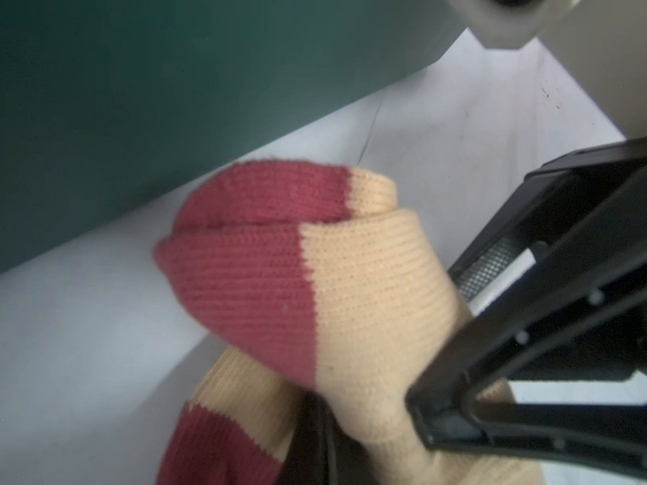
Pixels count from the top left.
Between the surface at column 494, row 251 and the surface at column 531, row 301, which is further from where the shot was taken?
The surface at column 494, row 251 is deeper.
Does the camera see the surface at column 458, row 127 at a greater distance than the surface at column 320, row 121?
yes
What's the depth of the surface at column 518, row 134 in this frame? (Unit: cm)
Roughly 20.3 centimetres from the viewpoint.
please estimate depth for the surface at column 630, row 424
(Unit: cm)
Close to 6.1 centimetres.
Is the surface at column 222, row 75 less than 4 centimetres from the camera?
no
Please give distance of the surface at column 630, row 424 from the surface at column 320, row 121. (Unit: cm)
About 14.2 centimetres apart.
